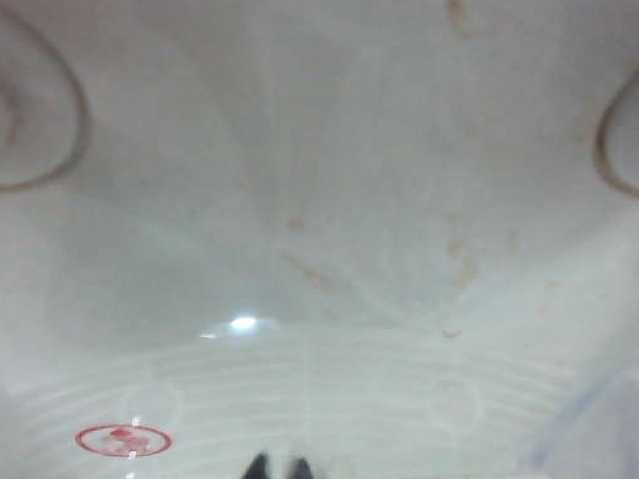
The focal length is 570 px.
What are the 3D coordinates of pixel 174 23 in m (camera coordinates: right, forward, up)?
(-0.017, 0.068, 0.025)

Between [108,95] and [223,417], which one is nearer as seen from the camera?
[108,95]

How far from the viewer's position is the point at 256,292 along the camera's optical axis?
4.32 inches

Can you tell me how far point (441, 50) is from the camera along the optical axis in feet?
0.23

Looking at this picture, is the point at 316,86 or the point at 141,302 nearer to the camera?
the point at 316,86

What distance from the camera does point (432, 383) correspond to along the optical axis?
0.15 m

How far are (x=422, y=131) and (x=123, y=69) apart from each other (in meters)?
0.04

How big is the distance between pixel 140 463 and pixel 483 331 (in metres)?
0.11

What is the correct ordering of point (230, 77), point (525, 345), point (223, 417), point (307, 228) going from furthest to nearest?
point (223, 417), point (525, 345), point (307, 228), point (230, 77)

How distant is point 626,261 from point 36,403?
0.442 ft

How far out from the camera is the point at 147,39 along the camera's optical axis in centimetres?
6.9

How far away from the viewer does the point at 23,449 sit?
16.2cm

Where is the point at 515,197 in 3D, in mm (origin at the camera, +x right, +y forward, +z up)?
(32, 92, 7)

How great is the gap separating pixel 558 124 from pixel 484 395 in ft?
0.32

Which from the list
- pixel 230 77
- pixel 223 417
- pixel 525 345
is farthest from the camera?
pixel 223 417

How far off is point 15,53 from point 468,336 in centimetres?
10.0

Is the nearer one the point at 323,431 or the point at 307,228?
the point at 307,228

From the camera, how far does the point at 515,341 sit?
0.13m

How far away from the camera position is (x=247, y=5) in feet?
0.22

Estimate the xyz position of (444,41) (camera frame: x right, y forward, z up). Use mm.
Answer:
(15, 70, 24)

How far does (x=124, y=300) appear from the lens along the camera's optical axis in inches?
4.31

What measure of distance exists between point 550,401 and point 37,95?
14.8cm

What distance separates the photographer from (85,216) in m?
0.09
